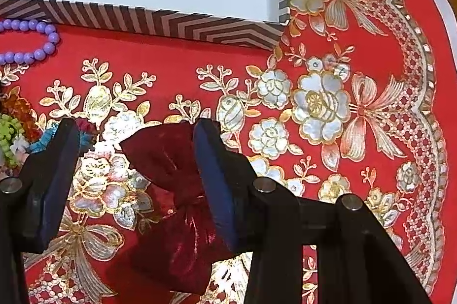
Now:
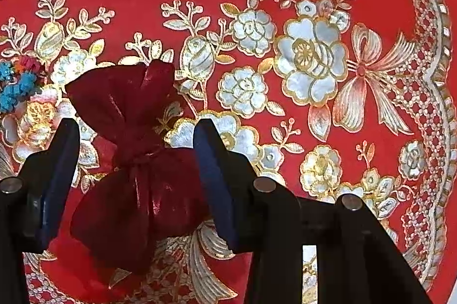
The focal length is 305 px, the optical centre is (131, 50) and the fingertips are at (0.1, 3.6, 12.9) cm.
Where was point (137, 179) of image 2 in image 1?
[192, 218]
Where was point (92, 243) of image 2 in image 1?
[151, 275]
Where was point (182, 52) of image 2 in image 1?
[218, 109]
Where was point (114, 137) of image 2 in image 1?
[168, 186]
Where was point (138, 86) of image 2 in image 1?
[185, 141]
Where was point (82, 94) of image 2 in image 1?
[135, 149]
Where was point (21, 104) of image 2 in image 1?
[75, 160]
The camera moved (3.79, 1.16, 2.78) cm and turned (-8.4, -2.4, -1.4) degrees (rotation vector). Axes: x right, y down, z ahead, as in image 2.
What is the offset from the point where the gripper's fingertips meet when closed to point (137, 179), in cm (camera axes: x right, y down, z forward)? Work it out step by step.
In image 1: (192, 218)
Lens distortion: too large to triangulate
Depth ~ 12.9 cm
Right of the camera ~ 0.3 cm
Down from the camera ~ 5.9 cm
From the fingertips = (right, down, depth) - fingertips = (0.3, 5.9, 12.9) - (0.1, 3.6, 12.9) = (0.2, 2.3, 0.0) cm
Between the fingers? no
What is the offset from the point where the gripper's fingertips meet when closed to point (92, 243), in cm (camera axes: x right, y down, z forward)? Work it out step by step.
In image 1: (151, 275)
Lens distortion: too large to triangulate
Depth ~ 12.4 cm
Right of the camera ~ -1.9 cm
Down from the camera ~ 9.3 cm
From the fingertips = (right, down, depth) - fingertips = (-1.9, 9.3, 12.4) - (0.1, 3.6, 12.9) = (-2.0, 5.7, -0.5) cm
Between the fingers? no
